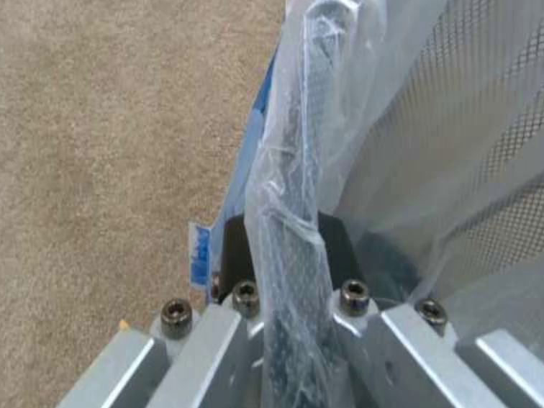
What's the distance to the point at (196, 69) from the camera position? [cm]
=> around 37.8 centimetres
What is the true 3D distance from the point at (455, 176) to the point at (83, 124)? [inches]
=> around 13.0 inches
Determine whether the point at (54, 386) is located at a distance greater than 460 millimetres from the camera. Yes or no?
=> no
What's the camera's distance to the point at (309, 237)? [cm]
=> around 10.6 centimetres
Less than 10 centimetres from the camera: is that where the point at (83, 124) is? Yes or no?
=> no
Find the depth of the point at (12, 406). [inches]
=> around 10.4 inches
